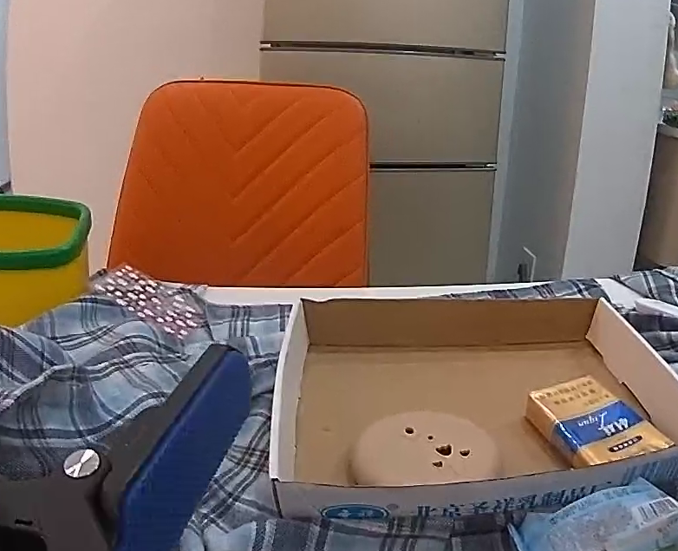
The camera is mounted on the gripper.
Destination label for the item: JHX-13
1. please estimate depth for the spot at pixel column 170, row 316
Answer in cm. Leave out the unit.
41.9
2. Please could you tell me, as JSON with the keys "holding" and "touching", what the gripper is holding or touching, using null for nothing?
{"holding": null, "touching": null}
3. Camera-to-spot at pixel column 322, row 25 range (cm)? Leave out the unit.
98.0
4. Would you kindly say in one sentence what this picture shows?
It shows a table with a plaid cloth and an open cardboard box holding a couple of items, with an orange chair behind it.
5. Would the spot at pixel column 615, row 386 be more than 70 cm from the camera in this shot?
Nope.
6. Guess how far the open cardboard box near column 647, row 355 is from the lens. Answer in cm. Leave out the unit.
31.7
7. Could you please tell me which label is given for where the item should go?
JHX-13
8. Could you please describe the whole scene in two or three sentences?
A table covered with a plaid cloth holds an open cardboard box with a round beige object with holes in it and a yellow and blue packet inside. Around it are a blue and white packet, a spotted sheet or packet and a yellow container with a green rim. Behind the table are an orange chair and a tall beige-grey cabinet or fridge.
